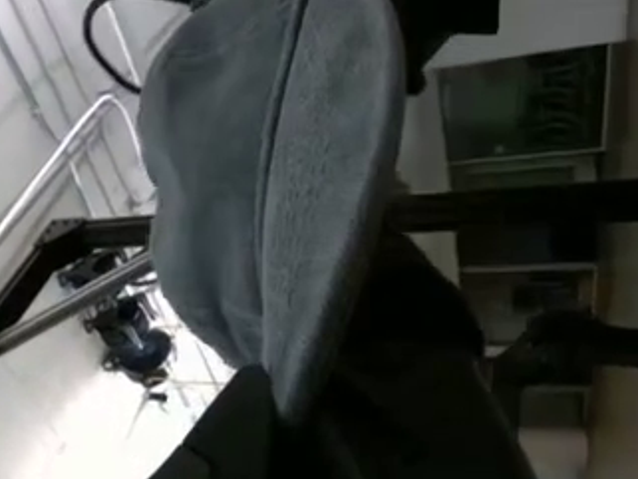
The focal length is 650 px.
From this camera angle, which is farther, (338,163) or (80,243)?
(80,243)

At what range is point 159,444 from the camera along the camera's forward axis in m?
3.469

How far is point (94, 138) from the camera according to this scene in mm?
3017

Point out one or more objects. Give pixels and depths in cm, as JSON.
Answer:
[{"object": "hat", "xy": [269, 154], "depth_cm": 10.6}]

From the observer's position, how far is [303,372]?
0.089 metres

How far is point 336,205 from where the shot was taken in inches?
3.58

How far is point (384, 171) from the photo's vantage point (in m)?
0.088

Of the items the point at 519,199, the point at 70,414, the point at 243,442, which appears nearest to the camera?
the point at 243,442

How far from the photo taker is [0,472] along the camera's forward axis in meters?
2.395

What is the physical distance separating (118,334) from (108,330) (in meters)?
0.051

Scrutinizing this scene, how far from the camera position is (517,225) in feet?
2.396

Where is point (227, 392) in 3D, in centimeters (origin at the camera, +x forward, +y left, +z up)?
(8.8, 1.3, -2.1)

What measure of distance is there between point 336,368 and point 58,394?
9.730ft

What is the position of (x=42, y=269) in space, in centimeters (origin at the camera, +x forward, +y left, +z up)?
(81.7, 37.2, -3.9)

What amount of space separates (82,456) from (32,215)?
1.170 metres

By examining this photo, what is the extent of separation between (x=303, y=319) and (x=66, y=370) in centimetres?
297.9

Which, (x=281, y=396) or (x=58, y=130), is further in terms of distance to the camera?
(x=58, y=130)

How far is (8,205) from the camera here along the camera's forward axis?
8.205 ft
